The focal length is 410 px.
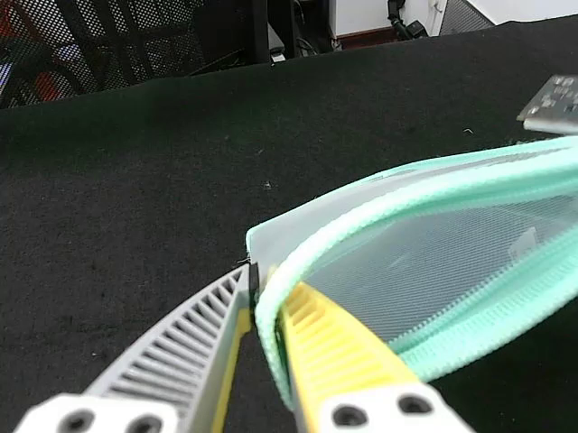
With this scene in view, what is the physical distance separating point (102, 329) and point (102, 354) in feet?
0.057

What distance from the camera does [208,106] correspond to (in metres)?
0.425

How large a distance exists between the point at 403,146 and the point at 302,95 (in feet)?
0.398

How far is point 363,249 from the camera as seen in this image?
15.3 cm

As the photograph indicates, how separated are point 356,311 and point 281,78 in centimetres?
34.6

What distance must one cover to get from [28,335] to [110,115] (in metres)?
0.237

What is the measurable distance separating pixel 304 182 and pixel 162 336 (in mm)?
260

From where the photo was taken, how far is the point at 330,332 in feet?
0.334

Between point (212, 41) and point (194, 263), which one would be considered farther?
point (212, 41)

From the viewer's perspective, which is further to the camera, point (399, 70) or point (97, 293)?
point (399, 70)

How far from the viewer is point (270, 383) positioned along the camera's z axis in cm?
24.8

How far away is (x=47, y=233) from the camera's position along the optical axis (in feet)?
1.109

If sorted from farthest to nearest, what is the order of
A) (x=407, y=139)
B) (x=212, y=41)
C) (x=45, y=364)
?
1. (x=212, y=41)
2. (x=407, y=139)
3. (x=45, y=364)

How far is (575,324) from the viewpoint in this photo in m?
0.256

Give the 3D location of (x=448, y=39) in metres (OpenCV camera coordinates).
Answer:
(0.190, -0.193, 0.462)

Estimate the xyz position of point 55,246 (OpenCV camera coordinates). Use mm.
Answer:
(-178, 28, 329)

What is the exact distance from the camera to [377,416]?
0.238 ft

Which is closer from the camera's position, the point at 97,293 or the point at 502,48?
the point at 97,293

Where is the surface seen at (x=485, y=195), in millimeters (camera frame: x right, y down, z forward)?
(58, -5, 116)

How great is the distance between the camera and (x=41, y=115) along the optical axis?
440mm

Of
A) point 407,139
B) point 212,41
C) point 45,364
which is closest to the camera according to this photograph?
point 45,364

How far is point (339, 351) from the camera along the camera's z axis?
9.5 centimetres

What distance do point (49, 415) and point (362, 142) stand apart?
13.19 inches
